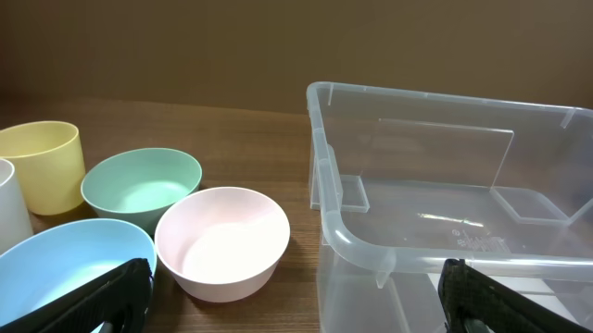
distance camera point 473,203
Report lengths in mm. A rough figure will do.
415 mm
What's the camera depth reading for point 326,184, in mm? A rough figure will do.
193 mm
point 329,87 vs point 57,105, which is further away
point 57,105
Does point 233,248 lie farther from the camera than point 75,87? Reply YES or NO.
NO
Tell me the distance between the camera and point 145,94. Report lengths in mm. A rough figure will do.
591 mm
